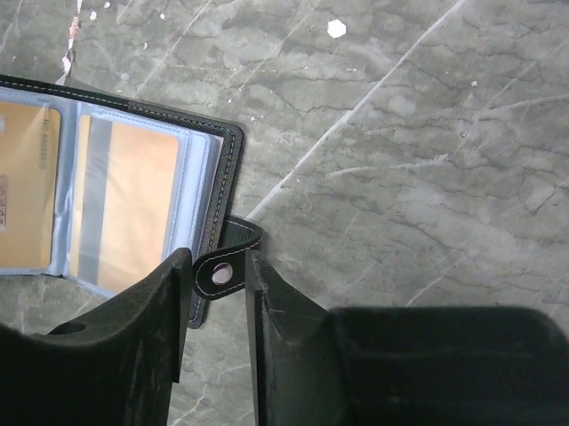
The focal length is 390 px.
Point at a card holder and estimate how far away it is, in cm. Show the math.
Pixel: (80, 177)
Opposite edges: (35, 273), (68, 88)
Span in pixels = √((68 - 35)² + (273 - 88)²) = 188 px
Actual span ≈ 9.9 cm
Depth = focal length × actual span / span in pixels = 390 × 9.9 / 188 = 20.5 cm
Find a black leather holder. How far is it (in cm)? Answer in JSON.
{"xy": [232, 235], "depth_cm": 18.1}
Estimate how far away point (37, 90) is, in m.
0.178
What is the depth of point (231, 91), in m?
0.169
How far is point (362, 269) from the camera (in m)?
0.170
